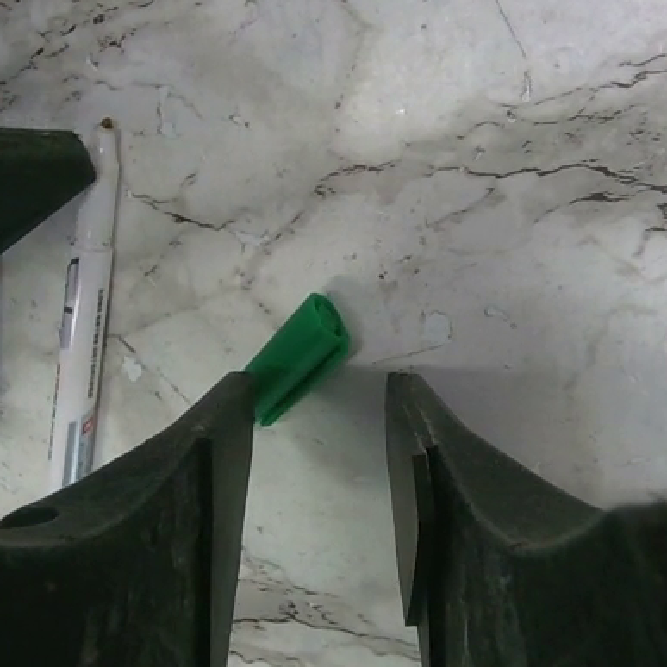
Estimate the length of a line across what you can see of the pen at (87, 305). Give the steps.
True size ≈ 1.0 cm
Edge pixels: (65, 303), (107, 307)
Apparent size = √((107 - 65)² + (307 - 303)²) = 42 px
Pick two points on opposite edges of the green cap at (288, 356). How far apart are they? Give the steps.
True size ≈ 1.5 cm
Edge pixels: (270, 338), (316, 383)
Apparent size = √((316 - 270)² + (383 - 338)²) = 64 px
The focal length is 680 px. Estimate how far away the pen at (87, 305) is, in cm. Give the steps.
Distance = focal length × true size / apparent size = 680 × 1.0 / 42 = 16.2 cm
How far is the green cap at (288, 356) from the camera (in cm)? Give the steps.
Distance = focal length × true size / apparent size = 680 × 1.5 / 64 = 15.9 cm
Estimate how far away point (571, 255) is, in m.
0.134
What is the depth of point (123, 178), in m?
0.165
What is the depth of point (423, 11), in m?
0.133
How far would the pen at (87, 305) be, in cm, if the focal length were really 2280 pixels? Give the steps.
Distance = focal length × true size / apparent size = 2280 × 1.0 / 42 = 54.3 cm
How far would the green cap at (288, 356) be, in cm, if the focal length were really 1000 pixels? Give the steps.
Distance = focal length × true size / apparent size = 1000 × 1.5 / 64 = 23.4 cm
